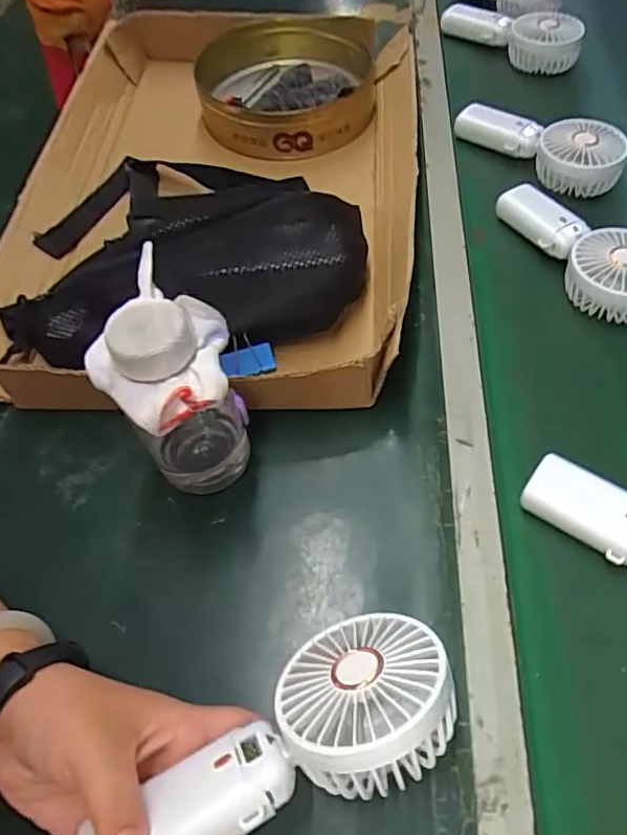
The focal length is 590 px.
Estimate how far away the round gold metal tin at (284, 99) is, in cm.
65.5
